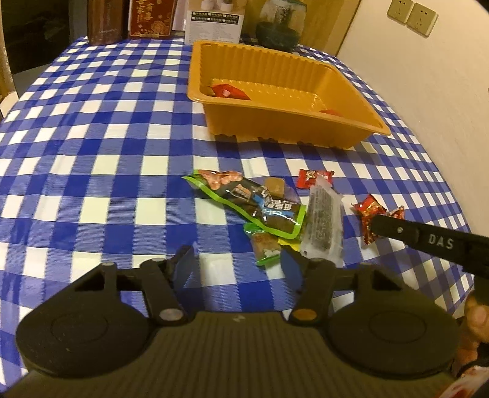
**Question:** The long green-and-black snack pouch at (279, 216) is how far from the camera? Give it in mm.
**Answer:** approximately 186 mm

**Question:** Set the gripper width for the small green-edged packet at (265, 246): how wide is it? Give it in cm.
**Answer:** approximately 2 cm

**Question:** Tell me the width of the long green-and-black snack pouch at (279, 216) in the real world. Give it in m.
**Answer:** approximately 0.03 m

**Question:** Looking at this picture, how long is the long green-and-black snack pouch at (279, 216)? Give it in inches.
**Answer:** approximately 4 in

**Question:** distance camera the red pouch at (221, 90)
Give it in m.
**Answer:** approximately 0.29 m

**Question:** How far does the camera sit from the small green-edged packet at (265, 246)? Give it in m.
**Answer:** approximately 0.18 m

